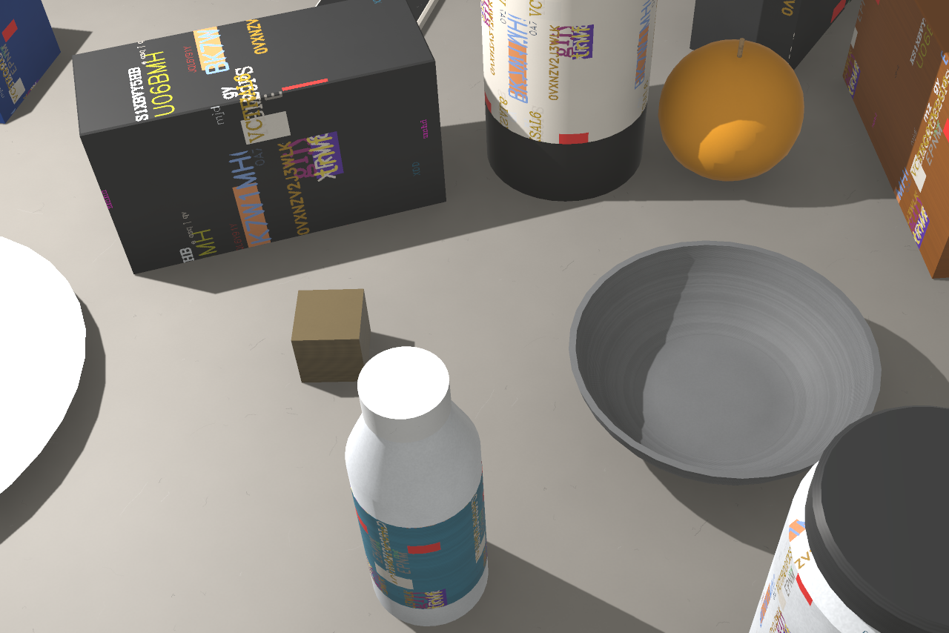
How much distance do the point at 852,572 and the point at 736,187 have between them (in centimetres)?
34.7

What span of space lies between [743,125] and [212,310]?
282 mm

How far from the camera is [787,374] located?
51.0 centimetres

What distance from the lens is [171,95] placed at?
52.2cm

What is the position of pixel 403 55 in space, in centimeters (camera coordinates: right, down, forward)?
(-3.4, -12.6, 53.6)

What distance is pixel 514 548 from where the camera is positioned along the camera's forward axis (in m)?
0.46

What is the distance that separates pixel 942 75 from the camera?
1.721ft

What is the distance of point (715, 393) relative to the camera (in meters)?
0.51

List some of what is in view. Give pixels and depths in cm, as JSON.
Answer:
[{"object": "block", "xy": [331, 335], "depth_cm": 50.2}, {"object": "bottle", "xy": [418, 489], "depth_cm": 37.1}]

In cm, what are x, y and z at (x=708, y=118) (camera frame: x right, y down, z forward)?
(11.8, -10.0, 55.9)

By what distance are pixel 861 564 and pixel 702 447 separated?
0.20 m

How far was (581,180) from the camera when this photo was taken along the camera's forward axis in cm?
58.9

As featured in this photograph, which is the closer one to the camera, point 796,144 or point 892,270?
point 892,270

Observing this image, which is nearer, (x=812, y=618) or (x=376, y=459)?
(x=812, y=618)

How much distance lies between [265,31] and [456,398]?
0.683ft

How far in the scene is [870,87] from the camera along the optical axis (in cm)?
61.8

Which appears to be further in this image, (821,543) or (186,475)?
(186,475)

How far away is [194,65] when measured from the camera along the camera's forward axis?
537 mm
